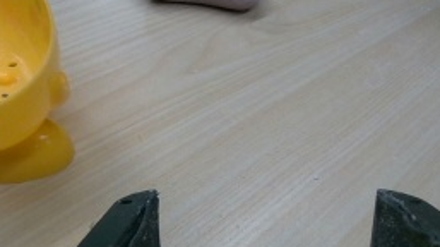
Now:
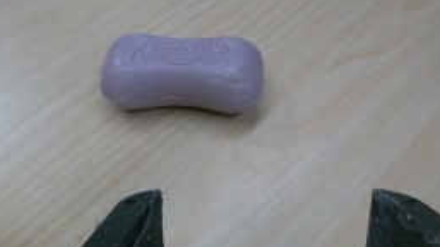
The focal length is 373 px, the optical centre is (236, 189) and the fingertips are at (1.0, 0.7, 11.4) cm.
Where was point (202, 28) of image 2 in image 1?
out of view
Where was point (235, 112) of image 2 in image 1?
[242, 8]
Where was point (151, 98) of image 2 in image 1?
out of view
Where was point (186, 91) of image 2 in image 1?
out of view
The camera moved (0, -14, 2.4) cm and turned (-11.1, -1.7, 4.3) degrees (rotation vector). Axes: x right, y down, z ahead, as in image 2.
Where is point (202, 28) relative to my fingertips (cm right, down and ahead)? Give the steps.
Match in image 1: out of view, so can't triangulate
Depth ≈ 26.3 cm
Right of the camera = (x - centre x) × depth / focal length = (202 - 236) × 26.3 / 373 = -2.4 cm
Down from the camera = (y - centre y) × depth / focal length = (28 - 189) × 26.3 / 373 = -11.4 cm
Offset = (right, down, depth) - fingertips = (-2.4, -11.4, 26.3) - (1.0, 0.7, 11.4) = (-3.4, -12.1, 14.9) cm
Is that point where the fingertips would close? no
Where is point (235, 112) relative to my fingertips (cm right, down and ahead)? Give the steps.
Match in image 1: (242, 8)
Lens distortion: small
With the camera's turn undone = (242, 8) rotated by (11.1, 1.7, -4.3) degrees = (236, -92)
Shift in y = -92 - 112 = -204 px
Pixels from centre = -92 - 189 = -281 px
Depth = (focal length × move down - pixels from centre × move ahead) / shift = (373 × (-14) - (-281) × 2.4) / (-204) = (-5222 - (-674.4)) / (-204) = -4547.6 / (-204) = 22.3 cm
Right of the camera = (x - centre x) × depth / focal length = (235 - 236) × 22.3 / 373 = -0.1 cm
Down from the camera = (y - centre y) × depth / focal length = (112 - 189) × 22.3 / 373 = -4.6 cm
Offset = (right, down, depth) - fingertips = (-0.1, -4.6, 22.3) - (1.0, 0.7, 11.4) = (-1.1, -5.3, 10.9) cm
Is that point where the fingertips would close? no
